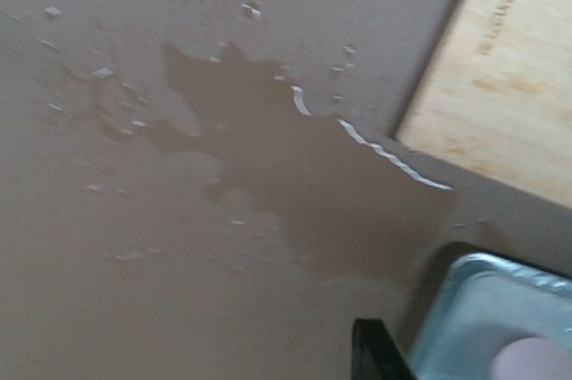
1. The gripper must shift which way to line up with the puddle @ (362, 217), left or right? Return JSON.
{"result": "right"}
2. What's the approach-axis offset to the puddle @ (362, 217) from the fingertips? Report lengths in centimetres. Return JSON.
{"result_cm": 33}
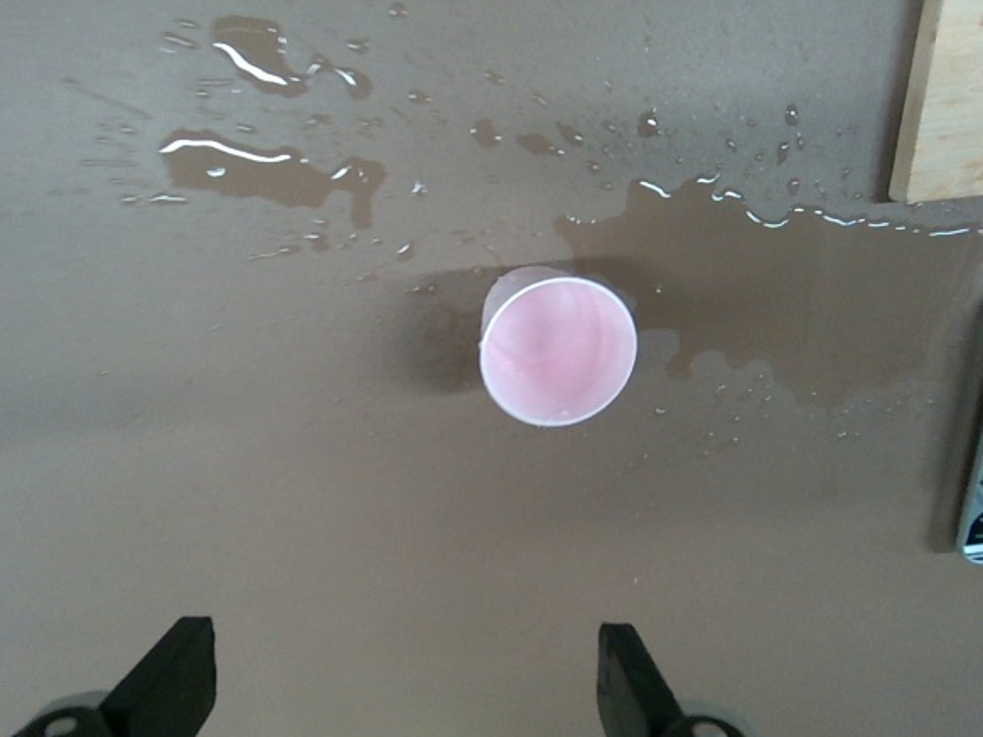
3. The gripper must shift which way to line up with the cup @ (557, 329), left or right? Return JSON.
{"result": "right"}
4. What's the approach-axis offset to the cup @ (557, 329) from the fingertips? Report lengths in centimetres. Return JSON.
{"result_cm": 24}
